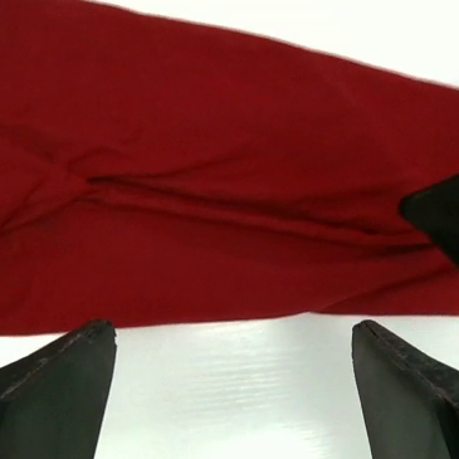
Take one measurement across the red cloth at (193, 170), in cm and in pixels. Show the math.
Actual size ~ 21.7 cm
Opposite edges: (192, 24), (196, 321)
Size in the image = sqrt((196 - 192)**2 + (321 - 24)**2) = 297 px
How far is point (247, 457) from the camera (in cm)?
35.5
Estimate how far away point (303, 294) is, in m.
0.372
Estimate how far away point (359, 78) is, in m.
0.402
